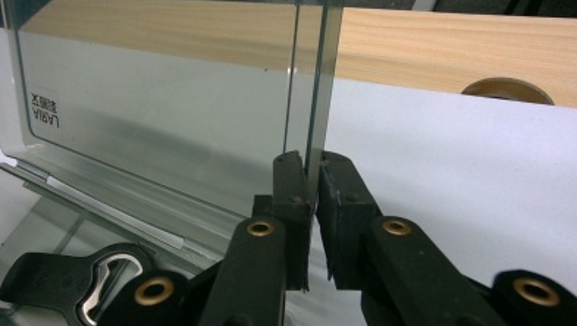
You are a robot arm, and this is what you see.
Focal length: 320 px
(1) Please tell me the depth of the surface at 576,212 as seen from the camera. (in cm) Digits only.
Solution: 13.4
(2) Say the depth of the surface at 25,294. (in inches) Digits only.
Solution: 6.3
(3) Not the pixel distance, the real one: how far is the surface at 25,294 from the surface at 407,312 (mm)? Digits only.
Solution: 194
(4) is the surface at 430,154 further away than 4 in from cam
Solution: yes
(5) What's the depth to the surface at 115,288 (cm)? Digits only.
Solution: 16.2
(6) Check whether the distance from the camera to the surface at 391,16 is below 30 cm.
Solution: yes
